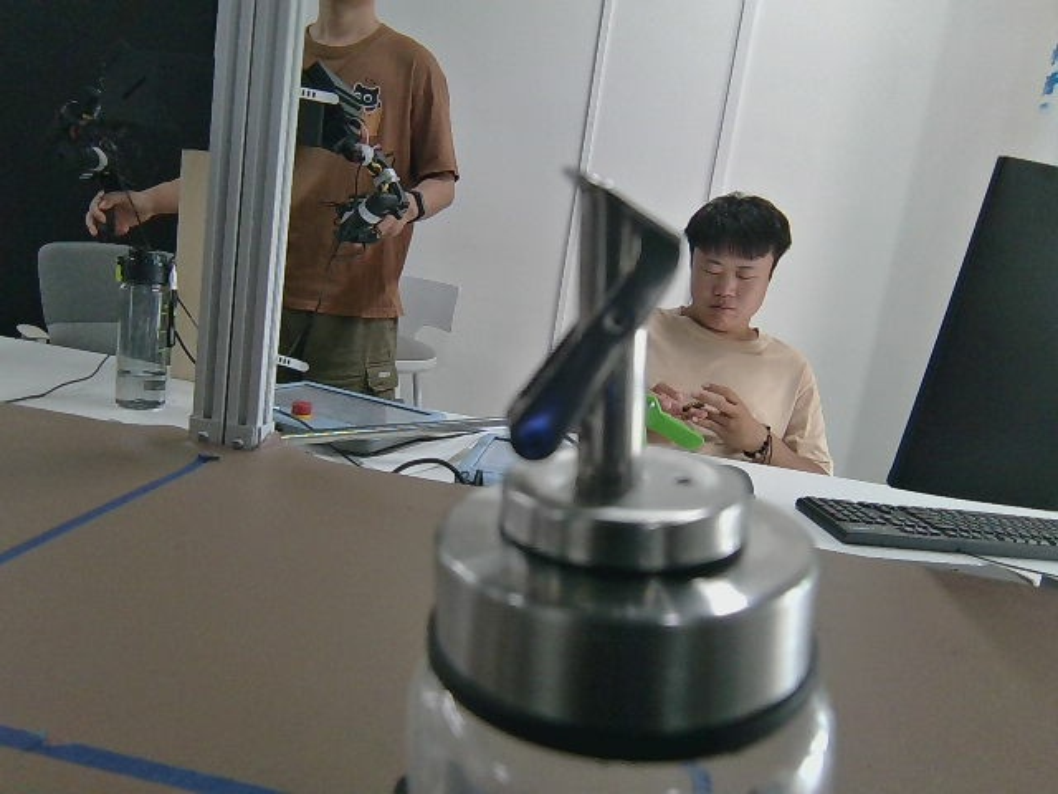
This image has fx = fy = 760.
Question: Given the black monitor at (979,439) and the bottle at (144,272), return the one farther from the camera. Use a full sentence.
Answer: Of the black monitor at (979,439) and the bottle at (144,272), the more remote from the camera is the bottle.

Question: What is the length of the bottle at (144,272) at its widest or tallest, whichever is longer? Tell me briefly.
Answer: Lengthwise, the bottle at (144,272) comes in at around 234 mm.

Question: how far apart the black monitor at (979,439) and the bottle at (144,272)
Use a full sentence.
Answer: distance from the black monitor at (979,439) to the bottle at (144,272) is roughly 1080 mm

